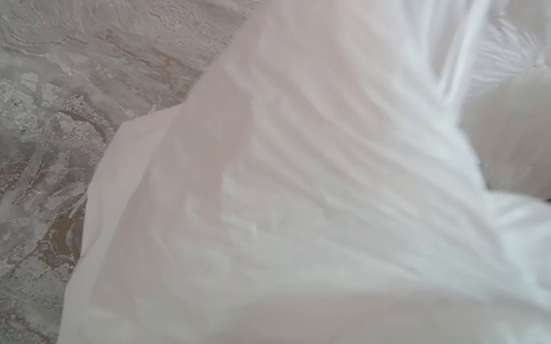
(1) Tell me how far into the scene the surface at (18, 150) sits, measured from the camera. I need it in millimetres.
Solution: That's 258 millimetres.
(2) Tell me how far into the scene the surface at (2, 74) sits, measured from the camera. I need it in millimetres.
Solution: That's 280 millimetres.
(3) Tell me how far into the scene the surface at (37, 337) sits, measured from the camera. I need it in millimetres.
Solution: That's 213 millimetres.
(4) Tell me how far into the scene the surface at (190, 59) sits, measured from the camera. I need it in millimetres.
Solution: That's 337 millimetres.
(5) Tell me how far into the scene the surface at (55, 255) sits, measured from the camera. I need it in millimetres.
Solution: That's 234 millimetres.
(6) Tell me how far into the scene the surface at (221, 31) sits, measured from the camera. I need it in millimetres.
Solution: That's 365 millimetres.
